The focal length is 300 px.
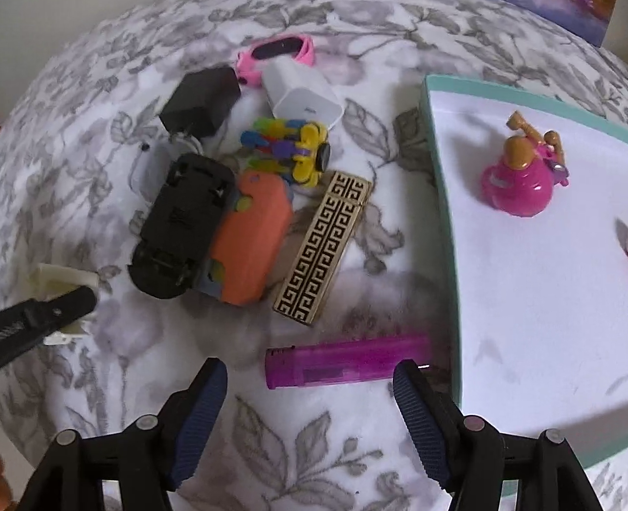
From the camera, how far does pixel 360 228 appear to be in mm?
159

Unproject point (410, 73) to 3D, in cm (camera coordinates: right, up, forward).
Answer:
(7.3, 13.9, 19.0)

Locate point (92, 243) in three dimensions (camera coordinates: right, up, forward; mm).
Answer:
(-165, 13, 181)

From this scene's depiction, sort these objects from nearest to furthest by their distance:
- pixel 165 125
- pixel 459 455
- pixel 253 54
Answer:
pixel 459 455 → pixel 165 125 → pixel 253 54

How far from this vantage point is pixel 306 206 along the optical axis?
0.545 ft

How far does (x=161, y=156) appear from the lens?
0.538 feet

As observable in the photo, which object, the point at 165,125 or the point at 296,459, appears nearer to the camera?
the point at 296,459

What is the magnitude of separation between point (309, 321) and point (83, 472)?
0.358 feet

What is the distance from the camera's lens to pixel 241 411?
0.136 meters

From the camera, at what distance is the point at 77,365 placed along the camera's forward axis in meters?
0.154

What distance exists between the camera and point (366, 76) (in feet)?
0.633

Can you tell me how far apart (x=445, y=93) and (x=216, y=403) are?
209 millimetres

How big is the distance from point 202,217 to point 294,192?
0.056 metres

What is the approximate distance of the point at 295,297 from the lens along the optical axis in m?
0.137

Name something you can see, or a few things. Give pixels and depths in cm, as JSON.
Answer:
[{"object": "lighter", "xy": [346, 361], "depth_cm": 12.9}, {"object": "toy car", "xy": [182, 227], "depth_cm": 13.5}]

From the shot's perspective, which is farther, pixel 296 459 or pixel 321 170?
pixel 321 170

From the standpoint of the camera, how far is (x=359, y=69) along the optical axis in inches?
7.71

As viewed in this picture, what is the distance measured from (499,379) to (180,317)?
17.7cm
